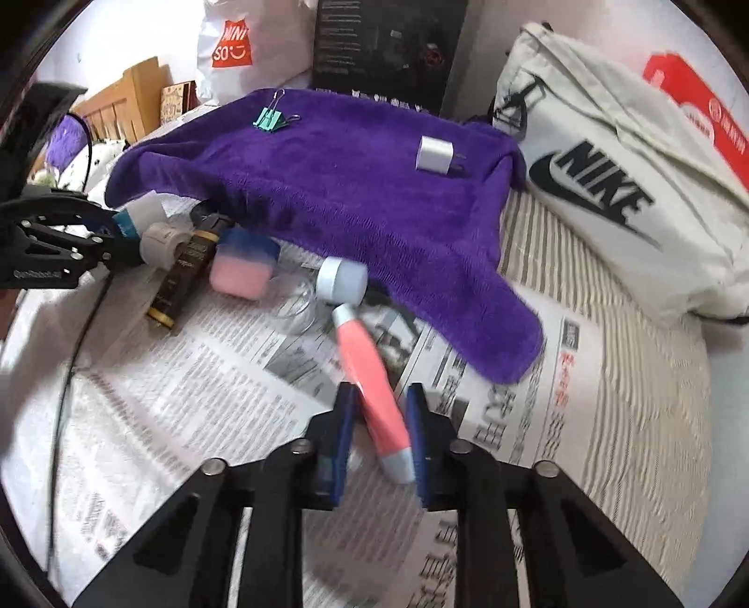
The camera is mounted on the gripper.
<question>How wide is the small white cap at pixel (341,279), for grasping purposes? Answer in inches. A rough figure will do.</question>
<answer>1 in.</answer>
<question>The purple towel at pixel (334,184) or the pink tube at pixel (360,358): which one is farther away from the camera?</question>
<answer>The purple towel.</answer>
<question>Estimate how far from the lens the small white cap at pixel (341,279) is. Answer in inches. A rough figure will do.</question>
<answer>5 in.</answer>
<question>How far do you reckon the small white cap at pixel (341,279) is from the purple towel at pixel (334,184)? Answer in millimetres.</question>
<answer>113 mm.</answer>
